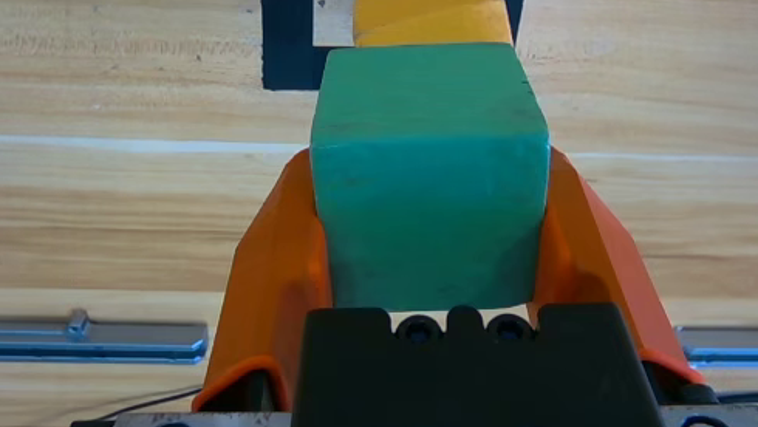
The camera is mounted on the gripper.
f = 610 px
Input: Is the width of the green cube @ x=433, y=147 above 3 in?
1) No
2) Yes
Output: 1)
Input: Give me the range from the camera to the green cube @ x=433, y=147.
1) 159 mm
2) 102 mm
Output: 2)
